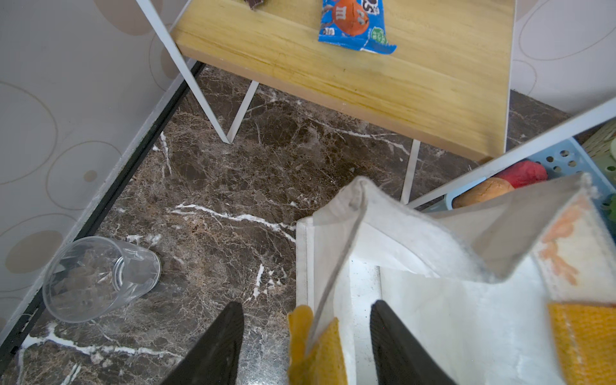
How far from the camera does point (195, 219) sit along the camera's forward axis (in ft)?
0.993

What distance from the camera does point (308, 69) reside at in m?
0.181

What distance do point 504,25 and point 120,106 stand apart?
0.490 metres

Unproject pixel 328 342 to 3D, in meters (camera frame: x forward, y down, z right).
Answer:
(0.084, 0.055, 0.009)

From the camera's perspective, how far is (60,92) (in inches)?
9.96

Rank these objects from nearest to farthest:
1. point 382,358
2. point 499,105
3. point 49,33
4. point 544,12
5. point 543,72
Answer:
point 382,358, point 499,105, point 49,33, point 544,12, point 543,72

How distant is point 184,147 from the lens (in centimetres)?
32.9

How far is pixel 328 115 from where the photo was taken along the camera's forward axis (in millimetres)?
360

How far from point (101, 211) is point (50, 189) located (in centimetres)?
7.0

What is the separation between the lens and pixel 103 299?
255 mm

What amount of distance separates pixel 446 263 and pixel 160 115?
1.519ft

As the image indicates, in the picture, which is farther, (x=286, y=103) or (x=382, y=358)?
(x=286, y=103)

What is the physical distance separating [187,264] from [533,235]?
33.0 centimetres

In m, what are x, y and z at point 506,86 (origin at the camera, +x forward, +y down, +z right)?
(0.190, -0.089, 0.179)

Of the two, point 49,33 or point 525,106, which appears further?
point 525,106

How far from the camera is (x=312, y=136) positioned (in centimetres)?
34.8

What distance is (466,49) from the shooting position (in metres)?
0.198

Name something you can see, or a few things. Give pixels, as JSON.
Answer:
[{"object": "clear cup", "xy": [100, 277]}]
